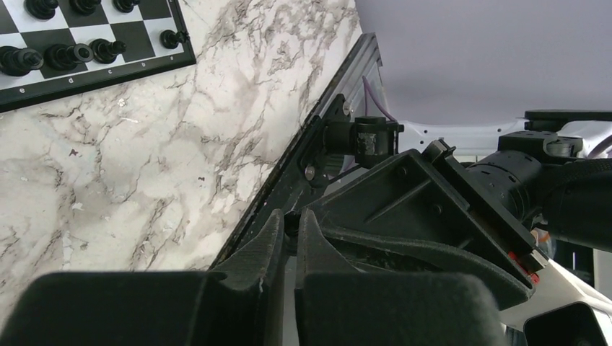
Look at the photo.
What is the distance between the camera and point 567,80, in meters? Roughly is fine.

0.64 meters

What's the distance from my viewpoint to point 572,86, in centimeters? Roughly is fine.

64 centimeters

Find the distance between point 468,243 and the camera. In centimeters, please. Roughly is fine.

17 centimeters

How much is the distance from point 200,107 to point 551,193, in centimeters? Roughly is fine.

34 centimeters

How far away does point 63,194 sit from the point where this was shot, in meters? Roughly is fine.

0.26 meters

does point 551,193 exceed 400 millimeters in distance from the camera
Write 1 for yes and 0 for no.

0

